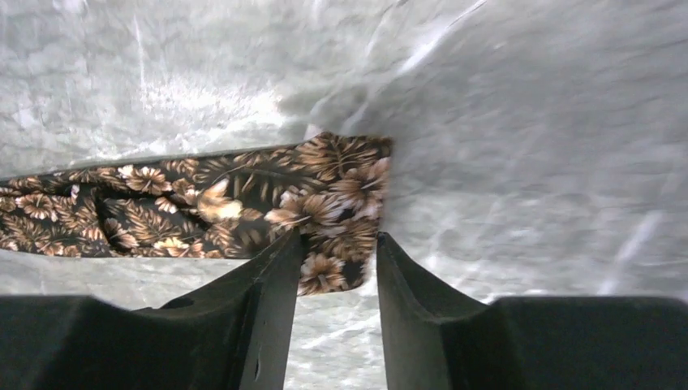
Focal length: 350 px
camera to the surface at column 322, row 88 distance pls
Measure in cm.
14.5 cm
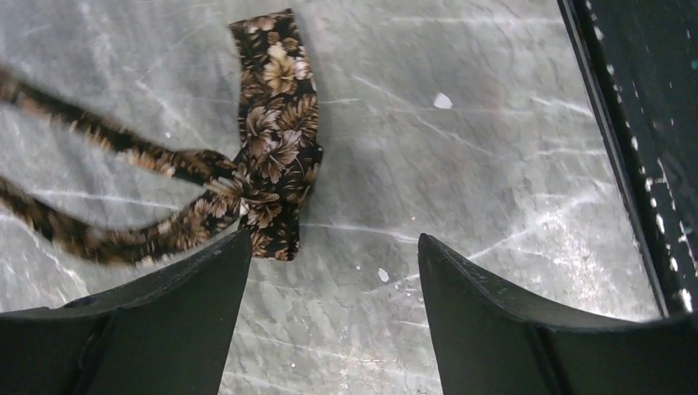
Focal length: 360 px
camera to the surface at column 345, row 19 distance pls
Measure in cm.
21.6 cm
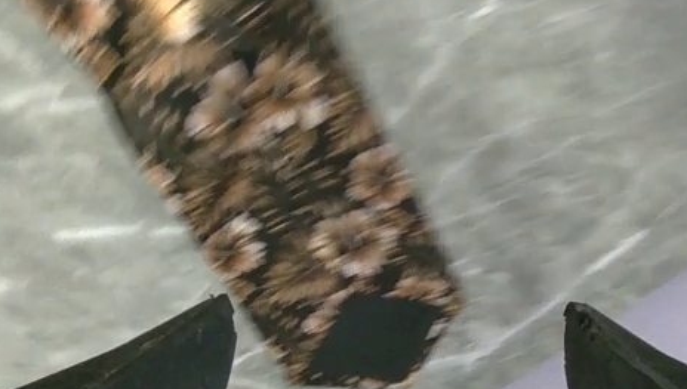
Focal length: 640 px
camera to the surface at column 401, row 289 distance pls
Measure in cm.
25.4 cm
